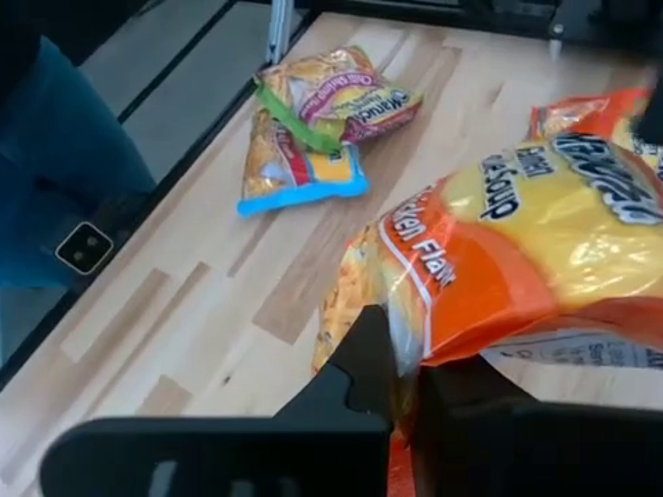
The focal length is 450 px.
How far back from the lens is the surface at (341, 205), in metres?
Its depth is about 0.425 m.
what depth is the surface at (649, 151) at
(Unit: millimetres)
It's 317 mm away.
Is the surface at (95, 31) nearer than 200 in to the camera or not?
yes
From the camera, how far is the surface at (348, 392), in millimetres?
65 mm, roughly.
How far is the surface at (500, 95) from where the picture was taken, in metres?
About 0.442 m.
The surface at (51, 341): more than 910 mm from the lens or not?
no
